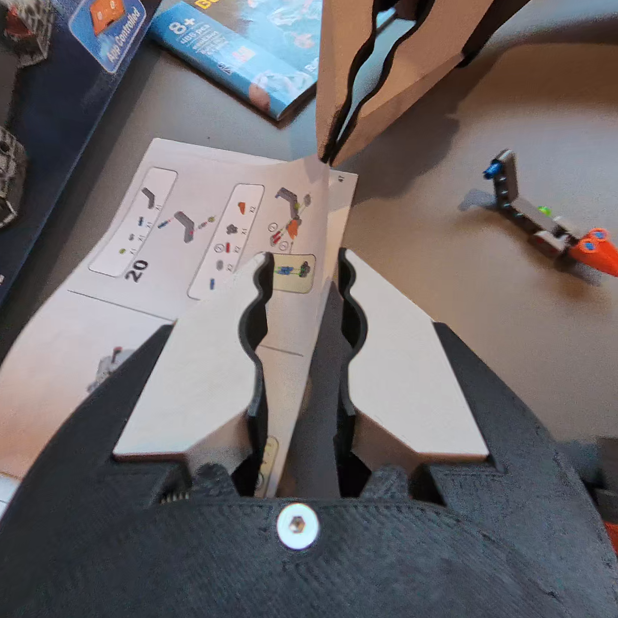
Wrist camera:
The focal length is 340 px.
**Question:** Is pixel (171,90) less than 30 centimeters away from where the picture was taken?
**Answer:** yes

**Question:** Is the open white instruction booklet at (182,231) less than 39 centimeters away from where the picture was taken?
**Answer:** yes

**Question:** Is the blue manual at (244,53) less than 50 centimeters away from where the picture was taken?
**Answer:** yes

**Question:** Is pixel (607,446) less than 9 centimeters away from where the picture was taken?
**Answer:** no

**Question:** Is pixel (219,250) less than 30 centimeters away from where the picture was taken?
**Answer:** yes

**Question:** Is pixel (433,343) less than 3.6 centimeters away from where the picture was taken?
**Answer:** no

